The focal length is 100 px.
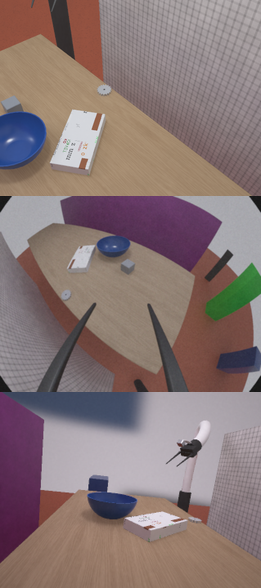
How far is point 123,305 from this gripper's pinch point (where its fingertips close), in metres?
0.212

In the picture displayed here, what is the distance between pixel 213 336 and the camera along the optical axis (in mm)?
1055

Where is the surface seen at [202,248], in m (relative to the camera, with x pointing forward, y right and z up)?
(0.456, 0.475, 0.304)

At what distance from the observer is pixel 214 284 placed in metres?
1.676

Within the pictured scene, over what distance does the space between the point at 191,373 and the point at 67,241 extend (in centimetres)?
194.8

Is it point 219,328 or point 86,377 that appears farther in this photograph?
point 219,328

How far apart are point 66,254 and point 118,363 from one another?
1.098m

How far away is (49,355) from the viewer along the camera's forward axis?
0.300m

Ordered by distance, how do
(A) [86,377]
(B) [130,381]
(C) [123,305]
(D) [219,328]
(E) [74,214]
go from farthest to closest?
(D) [219,328], (E) [74,214], (B) [130,381], (A) [86,377], (C) [123,305]

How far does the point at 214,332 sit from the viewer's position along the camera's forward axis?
1.096 meters

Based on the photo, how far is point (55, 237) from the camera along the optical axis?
1.833ft

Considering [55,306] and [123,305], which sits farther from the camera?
[55,306]

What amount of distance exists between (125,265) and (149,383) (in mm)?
1218

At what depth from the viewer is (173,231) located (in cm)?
50.6

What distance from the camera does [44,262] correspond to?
396 millimetres

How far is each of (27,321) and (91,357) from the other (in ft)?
2.517

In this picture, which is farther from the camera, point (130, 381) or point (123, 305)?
point (130, 381)

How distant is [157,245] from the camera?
2.184 ft

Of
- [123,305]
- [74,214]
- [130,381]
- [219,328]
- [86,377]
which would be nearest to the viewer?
[123,305]

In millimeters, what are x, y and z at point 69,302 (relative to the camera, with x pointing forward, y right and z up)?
(301, -224, -29)

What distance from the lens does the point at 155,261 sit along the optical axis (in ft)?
1.501

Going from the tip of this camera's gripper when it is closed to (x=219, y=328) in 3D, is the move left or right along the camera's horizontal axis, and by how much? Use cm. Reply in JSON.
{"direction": "right", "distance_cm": 164.1}

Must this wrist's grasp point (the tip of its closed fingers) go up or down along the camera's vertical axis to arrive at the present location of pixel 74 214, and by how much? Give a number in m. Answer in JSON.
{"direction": "up", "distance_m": 1.083}

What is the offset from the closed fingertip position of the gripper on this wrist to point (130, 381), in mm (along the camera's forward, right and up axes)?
(636, 13, -950)

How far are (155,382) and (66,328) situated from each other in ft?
4.134

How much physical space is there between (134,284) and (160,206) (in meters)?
0.561

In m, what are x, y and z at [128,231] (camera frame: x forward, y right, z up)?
(0.706, -0.016, 0.538)
